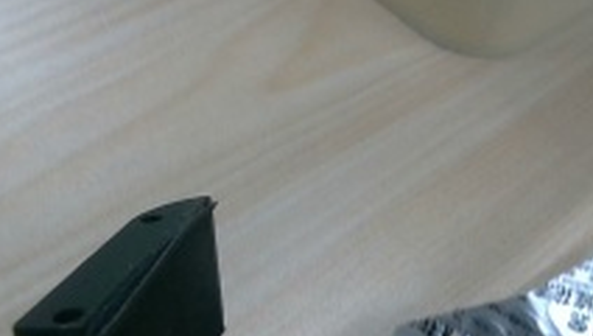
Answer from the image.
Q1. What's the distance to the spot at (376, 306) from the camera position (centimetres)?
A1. 14.7 cm

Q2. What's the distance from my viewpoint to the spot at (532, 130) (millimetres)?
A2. 180 mm

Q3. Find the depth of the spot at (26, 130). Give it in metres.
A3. 0.179 m

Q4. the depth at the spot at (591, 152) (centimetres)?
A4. 17.5 cm

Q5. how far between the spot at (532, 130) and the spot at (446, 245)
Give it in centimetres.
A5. 5.2 cm

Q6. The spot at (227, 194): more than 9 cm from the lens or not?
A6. yep

